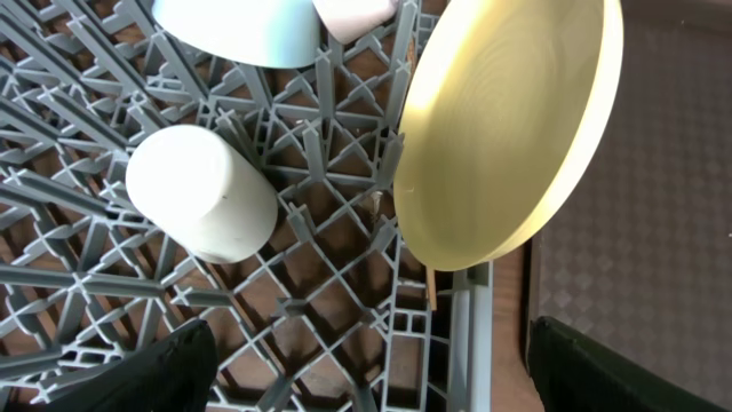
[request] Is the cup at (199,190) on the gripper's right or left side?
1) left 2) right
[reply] 1
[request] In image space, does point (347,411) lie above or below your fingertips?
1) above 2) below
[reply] 2
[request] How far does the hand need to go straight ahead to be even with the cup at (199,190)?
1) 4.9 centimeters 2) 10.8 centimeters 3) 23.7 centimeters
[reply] 2
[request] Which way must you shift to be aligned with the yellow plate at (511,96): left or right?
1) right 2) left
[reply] 1
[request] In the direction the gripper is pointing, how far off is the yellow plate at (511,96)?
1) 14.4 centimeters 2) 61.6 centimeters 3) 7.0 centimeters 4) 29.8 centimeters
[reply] 1
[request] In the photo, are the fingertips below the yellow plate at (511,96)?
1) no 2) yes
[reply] 2
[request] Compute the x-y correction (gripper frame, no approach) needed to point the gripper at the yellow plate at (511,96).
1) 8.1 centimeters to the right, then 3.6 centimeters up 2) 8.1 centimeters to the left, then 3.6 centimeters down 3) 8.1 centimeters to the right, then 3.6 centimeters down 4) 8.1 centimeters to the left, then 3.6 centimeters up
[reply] 1
